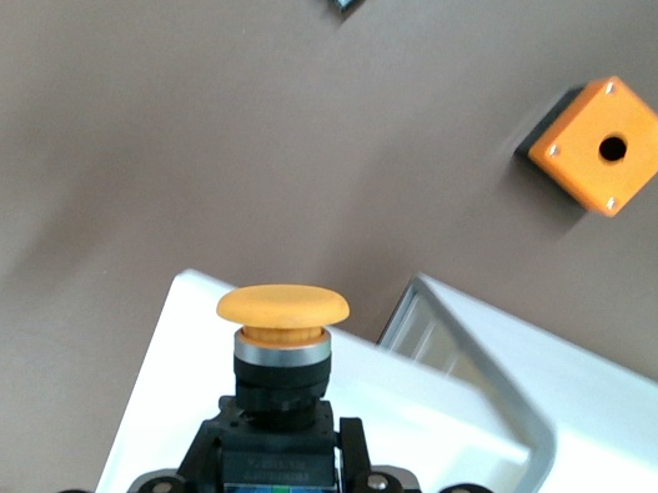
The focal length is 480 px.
- The yellow button seen at (282, 305) — depth? Reply in plain English.
- Measured from the camera, the yellow button seen at (282, 305) is 138 millimeters away.
- Which one is less deep in the scene, the spot at pixel (61, 392) or the spot at pixel (654, 431)? Reply in plain English.
- Of the spot at pixel (654, 431) and the spot at pixel (61, 392), the one nearer the lens is the spot at pixel (654, 431).
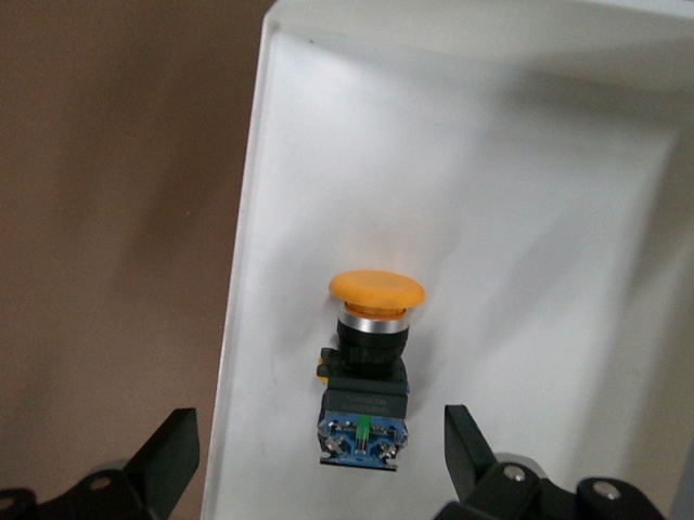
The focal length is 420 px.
- The shallow white tray seen at (522, 248) — depth? Reply in plain English.
- Measured from the camera, the shallow white tray seen at (522, 248) is 184 millimeters away.
- Which one is less deep in the scene, the yellow button seen at (374, 325) or the spot at pixel (108, 248)? Reply in plain English.
- Of the spot at pixel (108, 248) and the yellow button seen at (374, 325), the one nearer the lens is the yellow button seen at (374, 325).
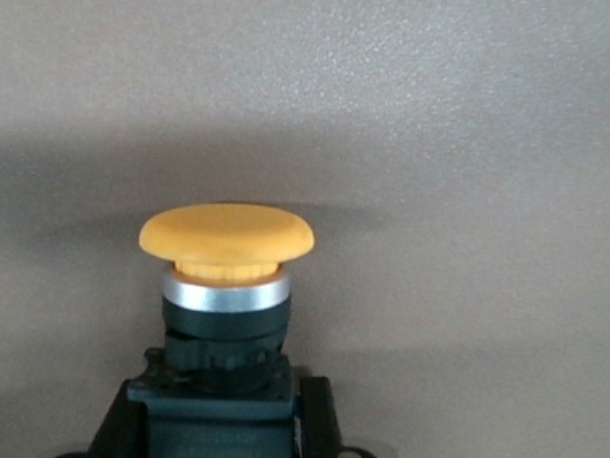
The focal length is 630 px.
- The yellow button seen at (225, 280) — depth? Reply in plain English.
- Measured from the camera, the yellow button seen at (225, 280) is 137 millimeters away.
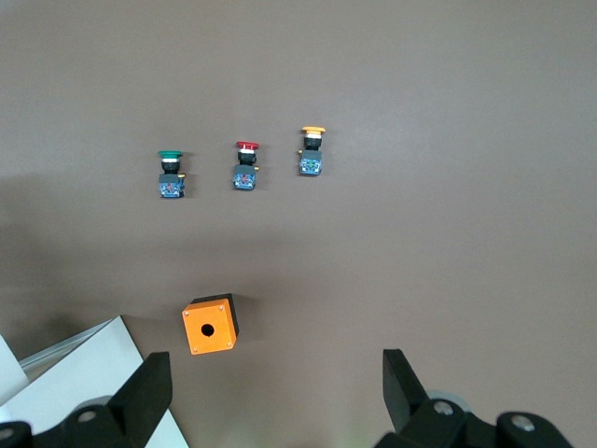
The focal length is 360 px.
- The yellow button seen at (312, 150) — depth? Reply in plain English.
- Measured from the camera, the yellow button seen at (312, 150) is 593 millimeters away.
